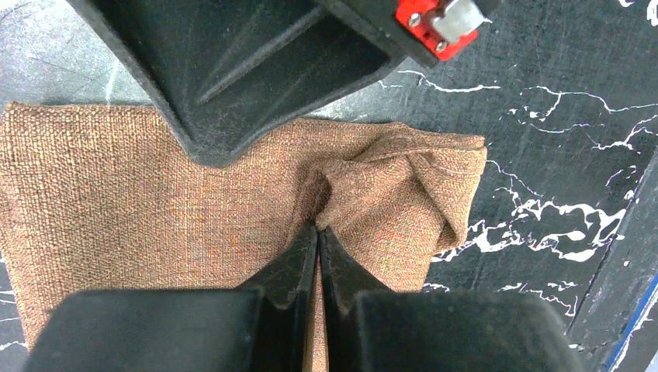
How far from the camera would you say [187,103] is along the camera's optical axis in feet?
0.287

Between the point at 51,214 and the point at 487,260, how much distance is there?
21.3 centimetres

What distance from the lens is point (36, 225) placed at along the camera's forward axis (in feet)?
0.377

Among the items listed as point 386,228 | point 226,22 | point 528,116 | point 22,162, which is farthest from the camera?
point 528,116

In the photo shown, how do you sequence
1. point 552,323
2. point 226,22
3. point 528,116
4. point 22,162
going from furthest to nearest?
point 528,116
point 22,162
point 226,22
point 552,323

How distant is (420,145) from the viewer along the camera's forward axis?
13.8 cm

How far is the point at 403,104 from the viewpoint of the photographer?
0.150 metres

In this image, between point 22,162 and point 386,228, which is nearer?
point 22,162

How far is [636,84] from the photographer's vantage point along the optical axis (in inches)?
7.19

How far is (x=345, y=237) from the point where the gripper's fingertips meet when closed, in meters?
0.013

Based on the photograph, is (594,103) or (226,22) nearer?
(226,22)

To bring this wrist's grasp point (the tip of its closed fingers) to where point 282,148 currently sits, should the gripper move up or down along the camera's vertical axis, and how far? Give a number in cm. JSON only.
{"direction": "up", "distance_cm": 3.4}

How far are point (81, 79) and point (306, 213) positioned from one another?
9.6 centimetres

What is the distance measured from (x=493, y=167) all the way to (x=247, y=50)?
0.483ft

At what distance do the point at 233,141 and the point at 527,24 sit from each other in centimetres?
14.5

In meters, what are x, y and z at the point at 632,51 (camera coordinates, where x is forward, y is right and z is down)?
(0.174, 0.162, -0.072)

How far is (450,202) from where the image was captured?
14.3cm

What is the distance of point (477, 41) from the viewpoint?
14.9 cm

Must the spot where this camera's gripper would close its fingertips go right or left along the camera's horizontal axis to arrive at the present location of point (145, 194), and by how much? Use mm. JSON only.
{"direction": "left", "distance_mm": 64}

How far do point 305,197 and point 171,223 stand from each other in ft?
0.180

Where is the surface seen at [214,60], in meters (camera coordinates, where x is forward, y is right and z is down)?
(0.080, -0.026, -0.031)

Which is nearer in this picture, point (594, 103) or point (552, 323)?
point (552, 323)

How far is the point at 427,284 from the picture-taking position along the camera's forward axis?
0.193 meters

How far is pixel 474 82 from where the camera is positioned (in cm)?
15.6

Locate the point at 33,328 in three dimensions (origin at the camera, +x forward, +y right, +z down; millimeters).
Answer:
(129, -113, 54)

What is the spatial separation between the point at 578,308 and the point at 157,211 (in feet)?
0.943

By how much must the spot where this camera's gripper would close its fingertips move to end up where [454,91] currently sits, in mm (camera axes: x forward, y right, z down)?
(5, 63, -63)
